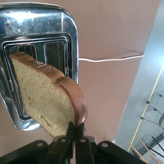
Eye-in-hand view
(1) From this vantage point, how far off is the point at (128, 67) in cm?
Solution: 67.7
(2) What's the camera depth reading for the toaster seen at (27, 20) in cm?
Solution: 19.6
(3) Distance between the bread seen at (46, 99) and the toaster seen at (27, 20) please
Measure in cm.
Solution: 11.9
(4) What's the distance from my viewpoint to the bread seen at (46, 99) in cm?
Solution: 17.7
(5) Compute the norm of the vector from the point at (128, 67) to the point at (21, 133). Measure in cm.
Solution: 57.3
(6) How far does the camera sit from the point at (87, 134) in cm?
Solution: 77.1
